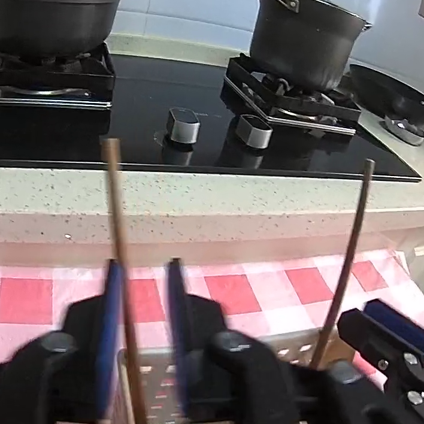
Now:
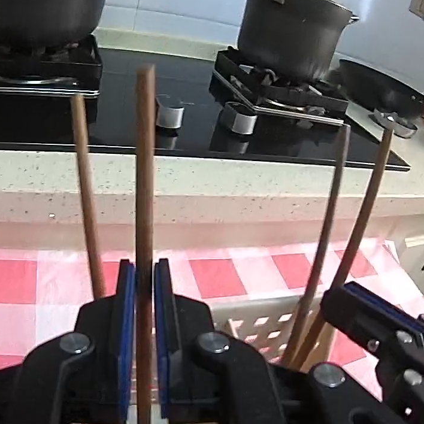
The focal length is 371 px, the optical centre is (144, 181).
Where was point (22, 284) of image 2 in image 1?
[38, 304]
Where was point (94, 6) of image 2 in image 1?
[106, 15]
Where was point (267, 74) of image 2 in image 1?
[281, 84]
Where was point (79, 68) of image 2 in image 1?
[91, 79]
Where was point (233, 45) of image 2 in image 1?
[246, 52]
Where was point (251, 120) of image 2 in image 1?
[266, 134]
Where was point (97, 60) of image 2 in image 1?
[110, 71]
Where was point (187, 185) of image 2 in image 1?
[204, 204]
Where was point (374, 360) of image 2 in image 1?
[383, 378]
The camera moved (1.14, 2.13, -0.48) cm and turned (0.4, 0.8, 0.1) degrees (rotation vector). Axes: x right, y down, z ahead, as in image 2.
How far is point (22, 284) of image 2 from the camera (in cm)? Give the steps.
In image 1: (38, 304)
Lens distortion: too large to triangulate
Depth ≈ 34.6 cm
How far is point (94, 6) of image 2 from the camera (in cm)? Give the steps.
In image 1: (106, 15)
Lens distortion: too large to triangulate
Depth ≈ 49.6 cm
